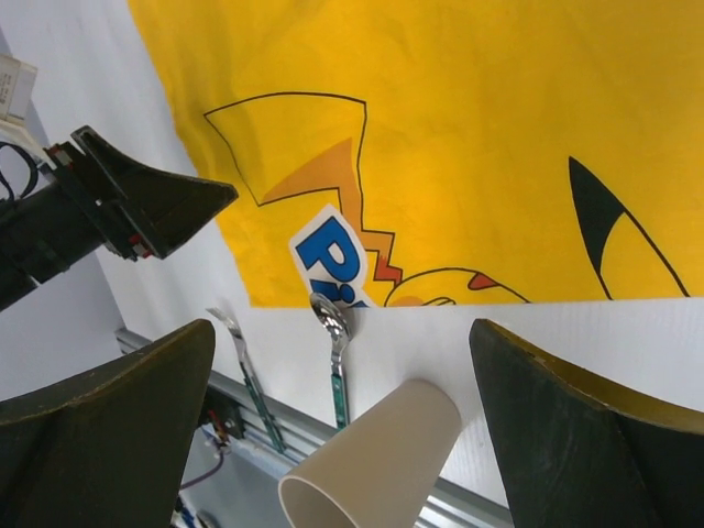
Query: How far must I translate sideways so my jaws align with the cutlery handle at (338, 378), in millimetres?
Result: left 9 mm
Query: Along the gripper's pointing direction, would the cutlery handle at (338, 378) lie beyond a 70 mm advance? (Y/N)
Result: Y
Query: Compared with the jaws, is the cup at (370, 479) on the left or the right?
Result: right
